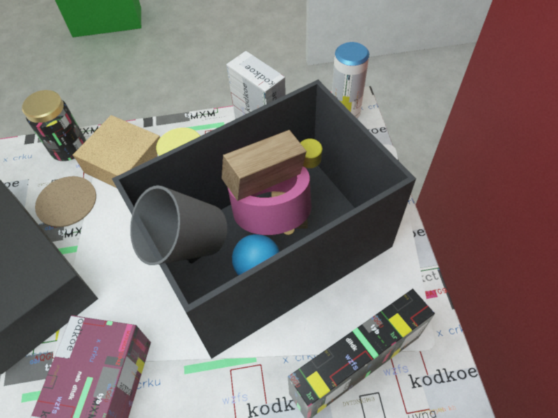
the block at (263, 164) to the jar at (53, 124) straight line: 374 mm.
distance the spot at (298, 203) to the box at (116, 150): 329 mm.
farther target (the spot at (28, 145), the block at (263, 164)): The spot at (28, 145).
the box at (116, 150) z-depth: 762 mm.
additional distance the jar at (53, 124) beyond the spot at (183, 239): 237 mm.
